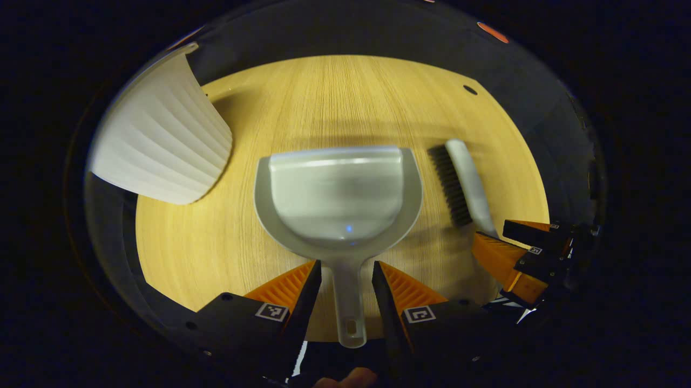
**please estimate depth for pixel 277,296
In cm, please.**
About 8.2 centimetres.

**Which one is farther, camera-wise: pixel 300,271 or pixel 268,270?**
Pixel 268,270.

**Along the viewing direction, how far away is pixel 387,165? In cm, please.**
About 16.4 centimetres.

**how far away is pixel 337,180 from the camera in this shot
In cm, please.**
About 16.5 centimetres.

**Could you check if pixel 367,230 is closer to the camera than 8 centimetres? Return a boolean.**
False

**How far does pixel 342,168 sit from pixel 277,296? In cm, please.**
About 13.5 centimetres.

**What's the camera's distance to pixel 342,168? In cm, please.**
About 16.5 centimetres.

